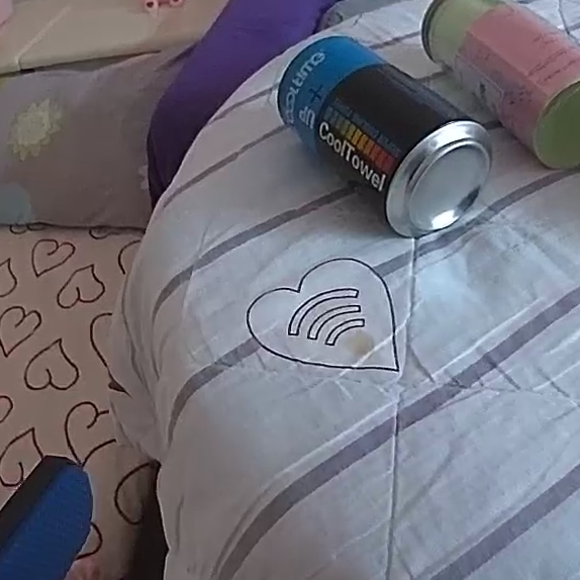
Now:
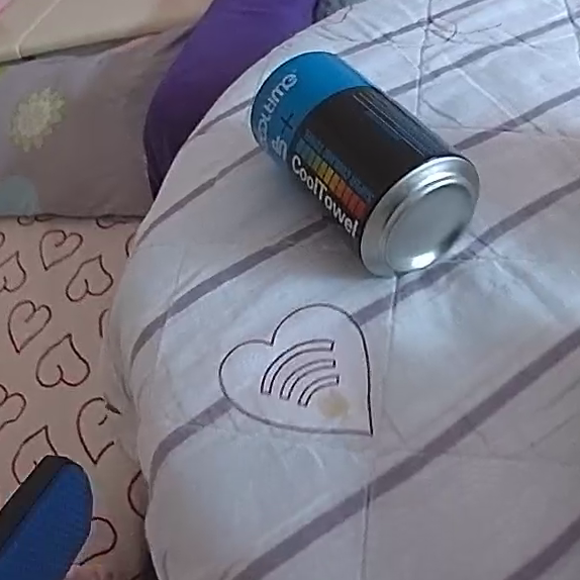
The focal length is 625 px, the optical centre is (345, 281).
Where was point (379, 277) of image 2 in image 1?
[399, 236]
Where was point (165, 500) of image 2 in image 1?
[187, 440]
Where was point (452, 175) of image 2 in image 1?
[470, 137]
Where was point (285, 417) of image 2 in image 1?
[312, 355]
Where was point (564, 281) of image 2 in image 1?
[570, 242]
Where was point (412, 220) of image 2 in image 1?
[433, 180]
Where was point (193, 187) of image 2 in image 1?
[216, 160]
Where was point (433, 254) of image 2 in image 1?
[451, 215]
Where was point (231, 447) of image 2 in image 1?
[259, 382]
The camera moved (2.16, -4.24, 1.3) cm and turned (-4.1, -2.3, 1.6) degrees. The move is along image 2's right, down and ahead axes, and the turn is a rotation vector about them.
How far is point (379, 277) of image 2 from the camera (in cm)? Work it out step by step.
In image 1: (399, 236)
Lens distortion: small
Corrected for the turn = (399, 236) rotated by (4.1, 2.3, -1.6) degrees = (423, 189)
Shift in y = 189 - 277 = -88 px
Pixels from centre = 189 - 281 = -92 px
Depth = (focal length * move down - pixels from centre * move ahead) / shift = (625 * (-4.24) - (-92) * 1.3) / (-88) = (-2650 - (-119.6)) / (-88) = -2530.4 / (-88) = 28.8 cm
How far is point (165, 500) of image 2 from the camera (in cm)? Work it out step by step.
In image 1: (187, 440)
Lens distortion: too large to triangulate
Depth ~ 24.9 cm
